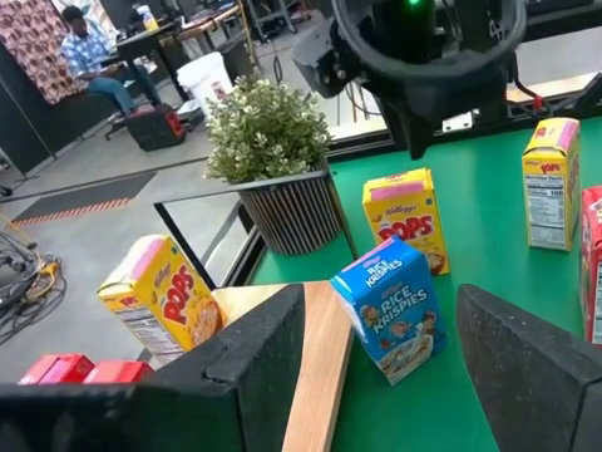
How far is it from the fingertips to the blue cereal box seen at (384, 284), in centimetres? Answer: 21.5
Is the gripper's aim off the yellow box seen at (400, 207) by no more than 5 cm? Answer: no
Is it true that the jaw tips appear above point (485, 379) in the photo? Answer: yes
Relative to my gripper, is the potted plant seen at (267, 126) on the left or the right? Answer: left
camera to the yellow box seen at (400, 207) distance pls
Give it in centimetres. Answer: 41.7
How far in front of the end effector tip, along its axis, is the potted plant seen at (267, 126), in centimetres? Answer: 40.3
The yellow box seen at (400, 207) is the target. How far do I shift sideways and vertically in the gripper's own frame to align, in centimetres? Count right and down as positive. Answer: 4.6, 6.6
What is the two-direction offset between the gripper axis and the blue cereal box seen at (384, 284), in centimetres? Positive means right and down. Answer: 2.1, 9.5
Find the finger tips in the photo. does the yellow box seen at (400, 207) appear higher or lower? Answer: higher
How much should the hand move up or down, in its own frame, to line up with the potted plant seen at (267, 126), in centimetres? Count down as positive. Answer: -0.6
